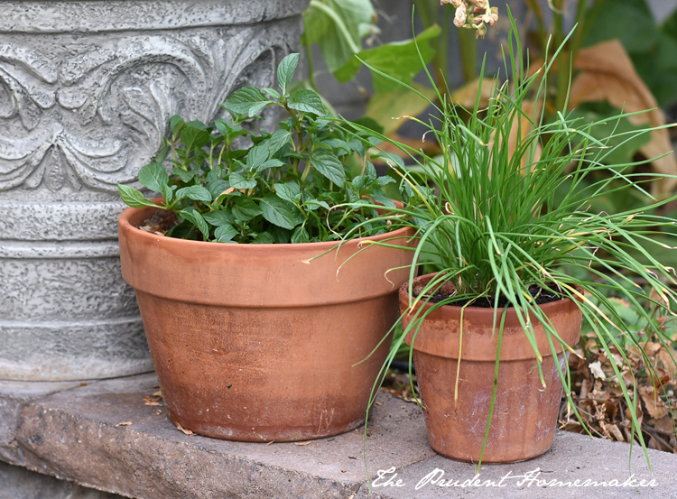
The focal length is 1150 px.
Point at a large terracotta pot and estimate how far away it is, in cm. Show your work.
Location: (262, 329)
Edges: (140, 308), (386, 351)
Apparent span = sqrt((386 - 140)^2 + (351 - 308)^2) = 250 px
Actual span ≈ 20.8 cm
Depth = focal length * actual span / apparent span = 1150 * 20.8 / 250 = 95.7 cm
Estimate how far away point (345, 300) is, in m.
0.942
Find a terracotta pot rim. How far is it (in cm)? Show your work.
Location: (261, 248)
Edges: (120, 226), (412, 235)
Apparent span = sqrt((412 - 120)^2 + (235 - 226)^2) = 292 px
Actual span ≈ 25.2 cm
Depth = focal length * actual span / apparent span = 1150 * 25.2 / 292 = 99.2 cm
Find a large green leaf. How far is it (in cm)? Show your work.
Location: (393, 60)
Edges: (338, 80), (440, 32)
Apparent span = sqrt((440 - 338)^2 + (80 - 32)^2) = 113 px
Actual span ≈ 12.9 cm
Depth = focal length * actual span / apparent span = 1150 * 12.9 / 113 = 131.3 cm
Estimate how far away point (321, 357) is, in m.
0.957
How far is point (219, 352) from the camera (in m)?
0.952
